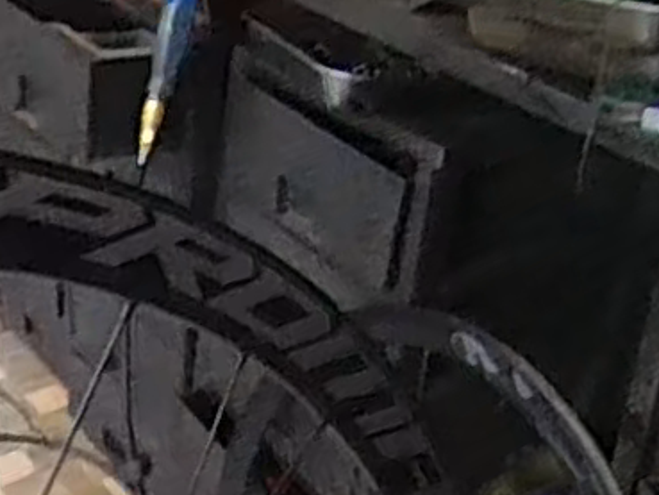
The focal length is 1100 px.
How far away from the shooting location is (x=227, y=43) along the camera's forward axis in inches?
49.73

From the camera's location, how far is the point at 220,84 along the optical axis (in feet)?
4.215

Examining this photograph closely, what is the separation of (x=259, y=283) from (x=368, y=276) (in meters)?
0.744

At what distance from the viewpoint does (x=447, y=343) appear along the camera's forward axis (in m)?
1.051

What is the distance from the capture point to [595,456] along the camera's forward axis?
92.1 cm

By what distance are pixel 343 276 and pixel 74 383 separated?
0.895 m

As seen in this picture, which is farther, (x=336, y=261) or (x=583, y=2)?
(x=336, y=261)

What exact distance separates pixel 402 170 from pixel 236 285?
680mm

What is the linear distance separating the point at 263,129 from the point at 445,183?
0.231m

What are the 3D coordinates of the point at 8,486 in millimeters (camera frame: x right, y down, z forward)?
(-485, 361, 1702)

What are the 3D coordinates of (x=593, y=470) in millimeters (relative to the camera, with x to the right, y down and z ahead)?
(220, 186, 912)

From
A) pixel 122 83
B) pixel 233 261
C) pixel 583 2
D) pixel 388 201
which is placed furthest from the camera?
pixel 122 83

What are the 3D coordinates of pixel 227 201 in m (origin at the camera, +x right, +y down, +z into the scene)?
(-0.119, -0.055, 1.303)

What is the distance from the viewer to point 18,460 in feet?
5.798

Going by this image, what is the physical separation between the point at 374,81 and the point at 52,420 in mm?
978

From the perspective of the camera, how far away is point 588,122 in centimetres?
85.7

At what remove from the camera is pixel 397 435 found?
0.481 m

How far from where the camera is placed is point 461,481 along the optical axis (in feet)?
4.254

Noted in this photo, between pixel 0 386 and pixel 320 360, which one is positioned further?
pixel 0 386

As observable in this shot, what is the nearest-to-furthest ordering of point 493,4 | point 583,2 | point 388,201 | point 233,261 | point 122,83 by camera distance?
point 233,261 → point 583,2 → point 493,4 → point 388,201 → point 122,83

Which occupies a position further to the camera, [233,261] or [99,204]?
[233,261]

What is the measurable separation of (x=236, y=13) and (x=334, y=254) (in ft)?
0.976

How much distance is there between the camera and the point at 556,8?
89.8 centimetres
